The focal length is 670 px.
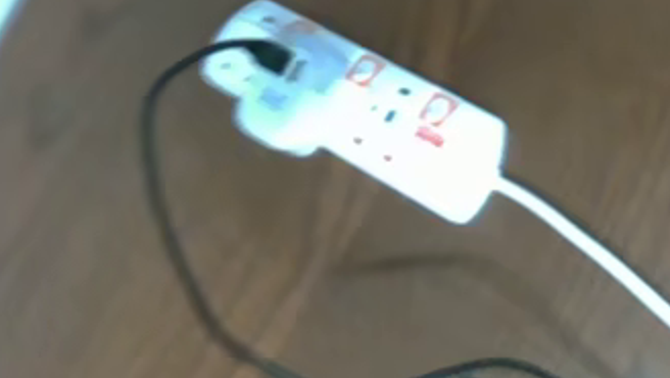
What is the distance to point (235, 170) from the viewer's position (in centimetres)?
46.4

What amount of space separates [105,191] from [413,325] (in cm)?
25.2

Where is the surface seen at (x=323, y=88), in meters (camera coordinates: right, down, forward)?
(-0.005, -0.058, 0.390)

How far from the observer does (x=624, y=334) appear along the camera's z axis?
0.350 m

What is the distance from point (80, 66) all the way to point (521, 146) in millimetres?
342

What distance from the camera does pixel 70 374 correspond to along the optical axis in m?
0.493

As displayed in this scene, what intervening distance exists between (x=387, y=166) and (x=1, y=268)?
322 millimetres

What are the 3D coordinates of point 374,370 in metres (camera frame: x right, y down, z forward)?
(0.025, 0.111, 0.405)

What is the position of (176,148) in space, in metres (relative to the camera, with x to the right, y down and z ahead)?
(-0.109, -0.029, 0.486)

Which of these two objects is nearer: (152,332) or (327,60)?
(327,60)

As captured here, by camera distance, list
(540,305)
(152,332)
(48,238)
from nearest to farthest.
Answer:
(540,305), (152,332), (48,238)

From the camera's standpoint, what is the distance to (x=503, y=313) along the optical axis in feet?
1.242

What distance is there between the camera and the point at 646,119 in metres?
0.362

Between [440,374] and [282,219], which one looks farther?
[282,219]

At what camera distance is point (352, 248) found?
42.2cm

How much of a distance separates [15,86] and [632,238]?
473mm

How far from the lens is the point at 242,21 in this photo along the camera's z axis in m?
0.443

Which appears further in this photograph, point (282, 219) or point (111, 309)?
point (111, 309)

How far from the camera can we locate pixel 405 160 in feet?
1.277

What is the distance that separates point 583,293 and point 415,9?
0.208 meters

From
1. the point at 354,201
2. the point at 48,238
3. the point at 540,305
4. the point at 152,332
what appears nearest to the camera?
the point at 540,305

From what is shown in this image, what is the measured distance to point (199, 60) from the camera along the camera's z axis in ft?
1.607

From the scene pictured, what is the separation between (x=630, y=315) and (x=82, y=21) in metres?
0.448
